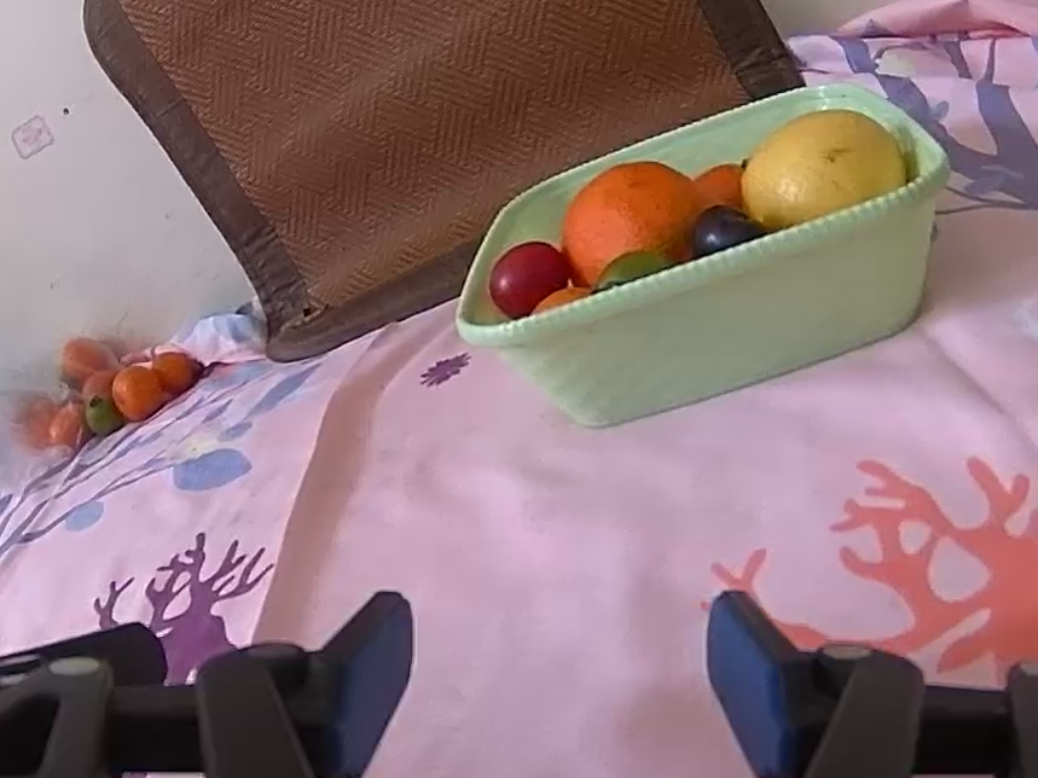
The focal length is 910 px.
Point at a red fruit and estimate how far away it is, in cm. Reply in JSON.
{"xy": [525, 273], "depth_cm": 32.3}
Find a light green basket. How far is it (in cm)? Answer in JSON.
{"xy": [734, 337], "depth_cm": 28.2}
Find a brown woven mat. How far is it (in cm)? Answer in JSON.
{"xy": [407, 11], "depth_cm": 52.1}
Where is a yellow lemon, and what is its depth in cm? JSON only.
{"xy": [824, 168], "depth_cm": 28.2}
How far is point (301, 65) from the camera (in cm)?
54.1
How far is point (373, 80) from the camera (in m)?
0.54
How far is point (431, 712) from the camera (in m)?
0.23
